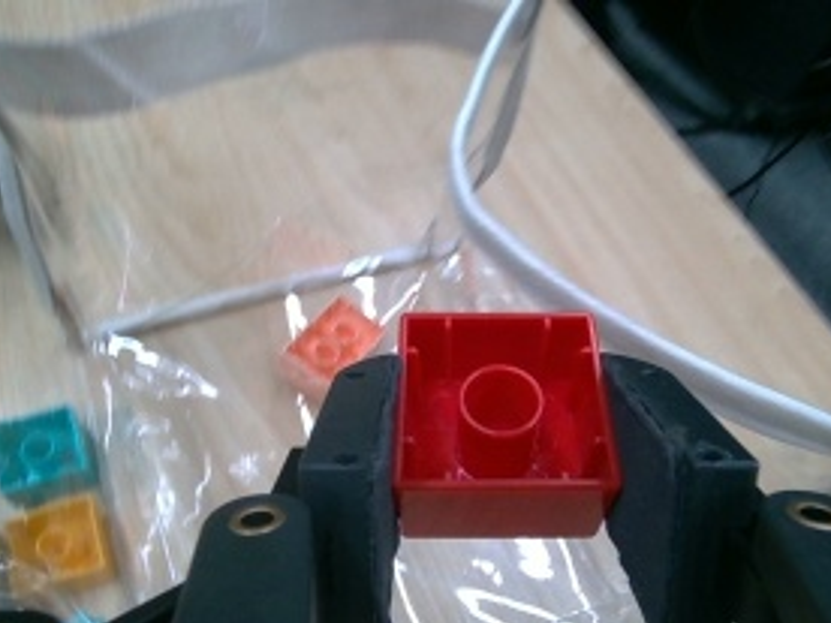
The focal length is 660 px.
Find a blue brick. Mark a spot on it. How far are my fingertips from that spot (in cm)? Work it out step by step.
Where the fingertips would meet: at (496, 399), depth ≈ 11.2 cm
Blue brick: at (43, 458), depth ≈ 27.4 cm
Ahead = object depth - fingertip depth = 27.4 - 11.2 = 16.2 cm
Right of the fingertips ≈ -17.8 cm
Down from the fingertips ≈ 3.5 cm
Total distance = sqrt(ahead^2 + right^2 + down^2) = sqrt(16.2^2 + (-17.8)^2 + 3.5^2) = 24.3 cm
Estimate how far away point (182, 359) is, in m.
0.324
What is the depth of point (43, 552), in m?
0.251
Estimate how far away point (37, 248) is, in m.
0.245
